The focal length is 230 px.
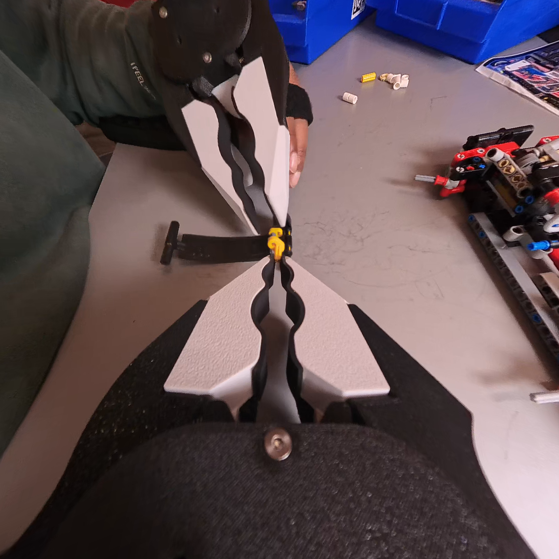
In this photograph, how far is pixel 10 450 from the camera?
15.2 centimetres

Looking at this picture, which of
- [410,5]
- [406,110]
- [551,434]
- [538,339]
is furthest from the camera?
[410,5]

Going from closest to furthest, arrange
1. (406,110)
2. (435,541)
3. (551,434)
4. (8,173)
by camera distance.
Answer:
(435,541)
(551,434)
(8,173)
(406,110)

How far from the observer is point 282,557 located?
3.6 centimetres

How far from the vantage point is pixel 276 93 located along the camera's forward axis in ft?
0.482

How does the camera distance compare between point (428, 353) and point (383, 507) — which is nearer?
point (383, 507)

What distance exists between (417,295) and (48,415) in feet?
0.875

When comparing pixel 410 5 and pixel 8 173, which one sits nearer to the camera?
pixel 8 173

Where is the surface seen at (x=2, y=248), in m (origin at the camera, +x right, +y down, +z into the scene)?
(-0.201, -0.023, 0.170)

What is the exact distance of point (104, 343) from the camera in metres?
0.178

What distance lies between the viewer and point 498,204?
17.3cm

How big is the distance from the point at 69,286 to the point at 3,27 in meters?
0.247

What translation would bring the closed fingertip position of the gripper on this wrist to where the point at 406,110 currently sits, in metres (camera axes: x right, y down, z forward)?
(0.142, -0.176, 0.111)

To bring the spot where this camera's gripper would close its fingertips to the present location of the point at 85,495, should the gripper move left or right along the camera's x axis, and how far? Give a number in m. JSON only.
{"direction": "left", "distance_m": 0.037}

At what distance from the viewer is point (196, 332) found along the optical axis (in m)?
0.081

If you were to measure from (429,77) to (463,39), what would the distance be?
0.164ft

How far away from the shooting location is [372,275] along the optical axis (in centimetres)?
17.7

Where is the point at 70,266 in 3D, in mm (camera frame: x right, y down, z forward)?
(-182, -11, 204)

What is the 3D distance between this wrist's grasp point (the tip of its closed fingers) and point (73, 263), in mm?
190

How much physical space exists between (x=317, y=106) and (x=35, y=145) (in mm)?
291

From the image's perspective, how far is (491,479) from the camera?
11.7cm

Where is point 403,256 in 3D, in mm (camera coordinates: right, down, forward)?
(96, -18, 181)

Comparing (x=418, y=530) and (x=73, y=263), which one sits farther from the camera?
(x=73, y=263)

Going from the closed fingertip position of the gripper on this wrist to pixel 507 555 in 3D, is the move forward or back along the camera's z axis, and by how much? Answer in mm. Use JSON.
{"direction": "back", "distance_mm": 114}

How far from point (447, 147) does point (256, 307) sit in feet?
0.847

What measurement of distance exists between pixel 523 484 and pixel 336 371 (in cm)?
13.4

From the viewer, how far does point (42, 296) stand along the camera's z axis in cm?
18.0
